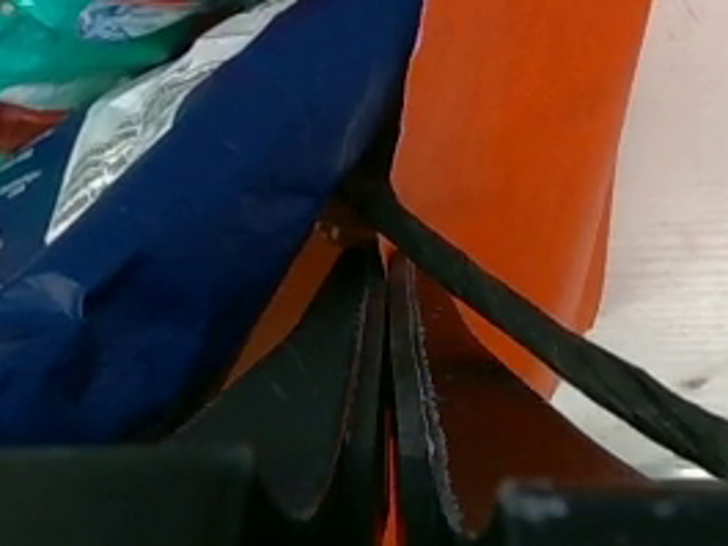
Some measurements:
What is the distance between the spot at (726, 377) and the spot at (309, 50), measured point to point? Answer in metres. Format: JSON
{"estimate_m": 0.310}
Quick one: the dark blue-and-white foil packet at (185, 251) or the spot at (685, 303), which is farther out from the camera? Format: JSON
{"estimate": "spot at (685, 303)"}
